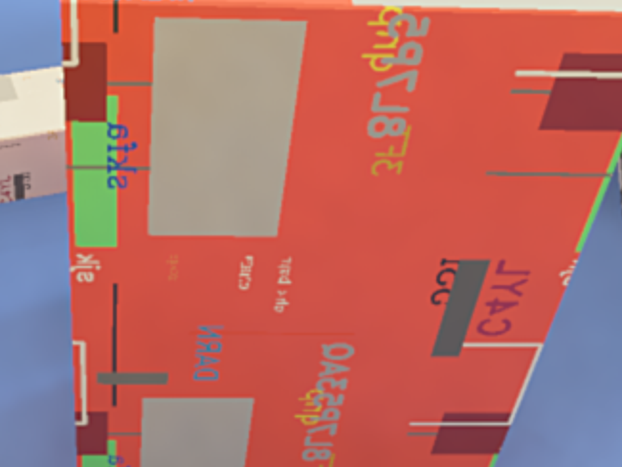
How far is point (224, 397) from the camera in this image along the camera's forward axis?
37.2 centimetres

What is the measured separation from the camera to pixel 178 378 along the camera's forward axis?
1.191ft

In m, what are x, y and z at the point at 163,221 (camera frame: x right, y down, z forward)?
(-0.039, -0.003, 0.317)

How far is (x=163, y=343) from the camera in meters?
0.351

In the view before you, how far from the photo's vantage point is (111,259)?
32.5 centimetres

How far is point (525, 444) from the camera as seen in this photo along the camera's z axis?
45.5cm

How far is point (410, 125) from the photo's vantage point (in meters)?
0.304

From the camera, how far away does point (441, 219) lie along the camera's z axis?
328 millimetres

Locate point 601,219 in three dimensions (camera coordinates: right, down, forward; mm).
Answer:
(130, -6, 555)

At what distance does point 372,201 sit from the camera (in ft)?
1.053

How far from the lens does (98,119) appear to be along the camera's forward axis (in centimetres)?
29.2
